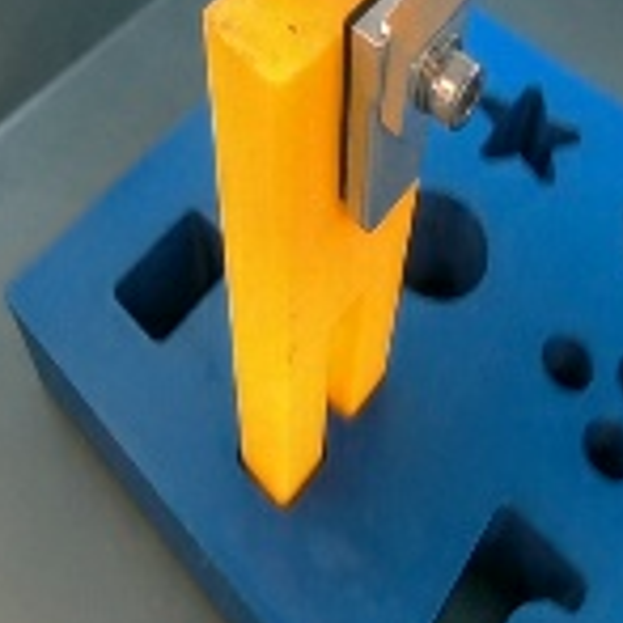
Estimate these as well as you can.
What depth would a depth sensor at the camera report for pixel (205,108) (millimetres)? Answer: Depth: 283 mm.
What's the camera's distance to pixel (319,413) (millimetres)? Answer: It's 198 mm away.
Is pixel (353,52) more remote from the camera than pixel (19,366)? Reply YES or NO. Answer: NO
Camera-to-pixel (230,40) range (millimetres)? Answer: The depth is 113 mm.
how far apart pixel (319,413) and pixel (19,366)
In millimetres, please. Answer: Estimated: 154 mm.
Pixel (430,137) and pixel (31,311): which of them is farther from the lens? Answer: Pixel (430,137) is the more distant one.
